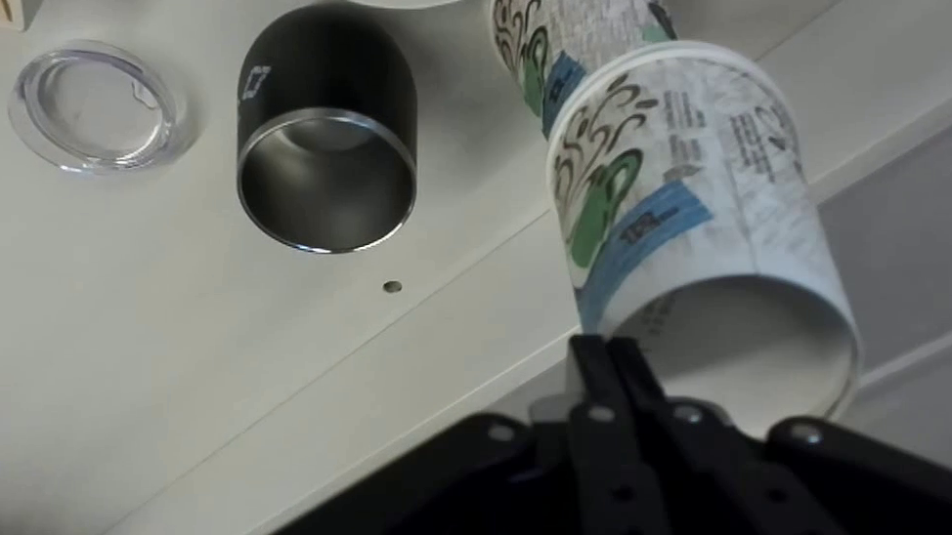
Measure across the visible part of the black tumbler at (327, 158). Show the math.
Actual span ≈ 12.5 cm
Edge pixels: (327, 3), (327, 253)
Apparent span = 253 - 3 = 250 px
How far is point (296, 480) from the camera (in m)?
0.59
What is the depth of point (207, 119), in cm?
41.3
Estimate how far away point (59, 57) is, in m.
0.37
